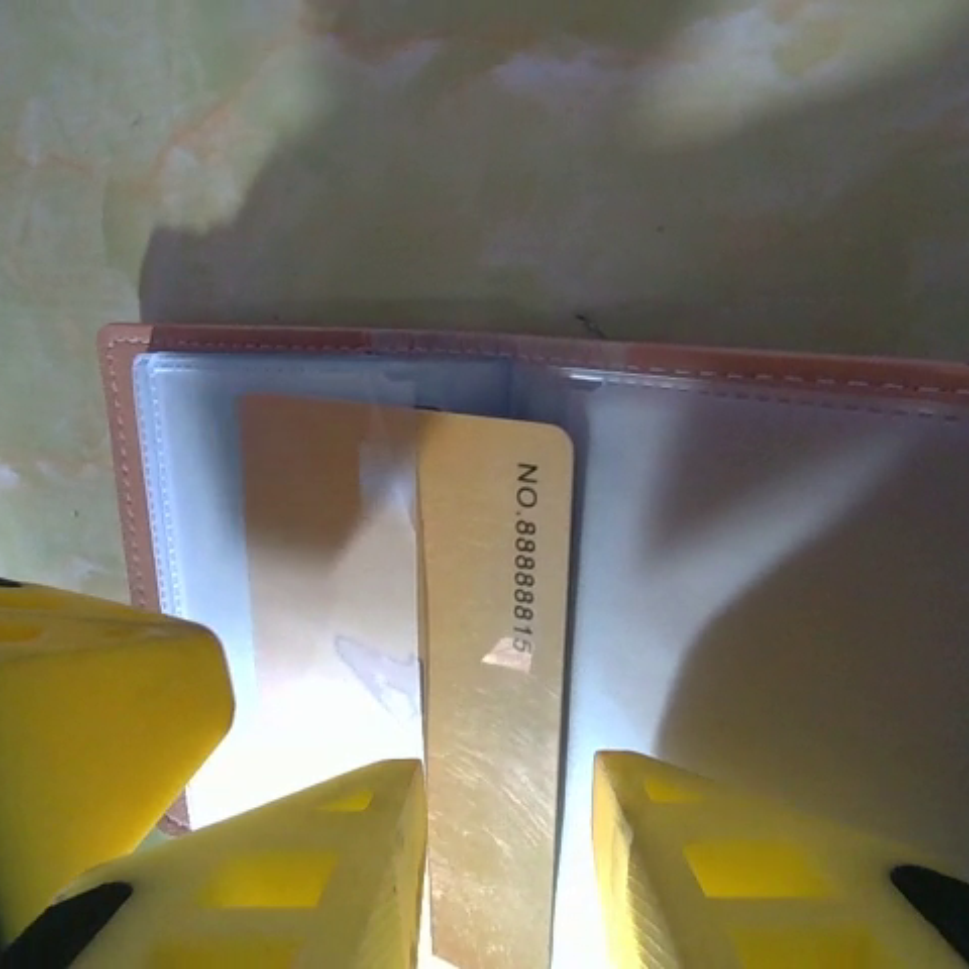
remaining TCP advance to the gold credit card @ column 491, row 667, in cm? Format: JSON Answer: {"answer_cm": 1.6}
